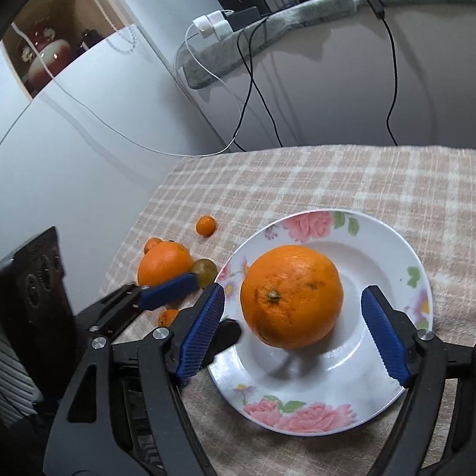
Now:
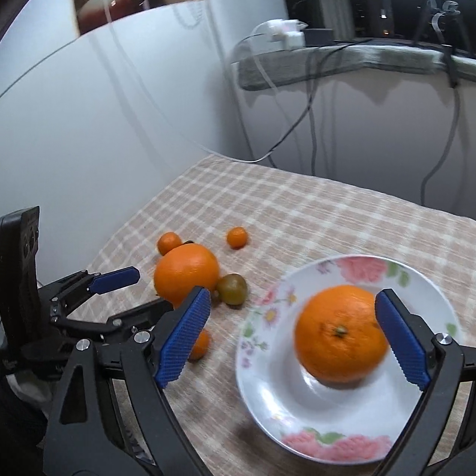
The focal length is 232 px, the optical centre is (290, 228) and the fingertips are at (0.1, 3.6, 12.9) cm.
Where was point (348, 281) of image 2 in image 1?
[296, 241]
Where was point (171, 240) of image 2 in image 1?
[153, 245]
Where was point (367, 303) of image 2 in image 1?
[301, 262]
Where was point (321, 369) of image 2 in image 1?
[266, 337]
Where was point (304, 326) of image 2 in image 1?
[243, 294]
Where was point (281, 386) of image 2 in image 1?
[245, 356]
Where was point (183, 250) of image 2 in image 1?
[156, 249]
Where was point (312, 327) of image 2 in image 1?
[249, 295]
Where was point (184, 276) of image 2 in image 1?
[158, 271]
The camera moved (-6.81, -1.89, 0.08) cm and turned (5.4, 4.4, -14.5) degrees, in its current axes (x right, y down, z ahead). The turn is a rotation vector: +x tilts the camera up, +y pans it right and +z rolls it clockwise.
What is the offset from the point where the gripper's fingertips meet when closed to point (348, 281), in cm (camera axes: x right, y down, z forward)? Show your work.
In image 1: (296, 241)
Lens distortion: small
Without the rotation = (296, 241) rotated by (-5.4, -4.4, 14.5) degrees = (272, 262)
Disparity in x = 272 − 348 = -76 px
Pixels from centre = 272 − 290 = -18 px
Depth = (focal length × move right − pixels from centre × move ahead) ÷ disparity = (232 × (-6.81) − (-18) × 0.08) ÷ (-76) = (-1579.92 − (-1.44)) ÷ (-76) = -1578.48 ÷ (-76) = 20.8 cm
Right of the camera ≈ 5.3 cm
Down from the camera ≈ 5.0 cm
From the fingertips = (right, down, depth) − fingertips = (5.3, 5.0, 20.8) − (0.1, 3.6, 12.9) = (5.2, 1.4, 7.9) cm
Between the fingers? no
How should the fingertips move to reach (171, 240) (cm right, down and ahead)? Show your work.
In image 1: (153, 245)
Lens distortion: too large to triangulate
Depth by eye ≈ 28.1 cm
Right of the camera ≈ -16.1 cm
Down from the camera ≈ 1.7 cm
From the fingertips = (right, down, depth) − fingertips = (-16.1, 1.7, 28.1) − (0.1, 3.6, 12.9) = (-16.2, -1.9, 15.2) cm
Between the fingers? no
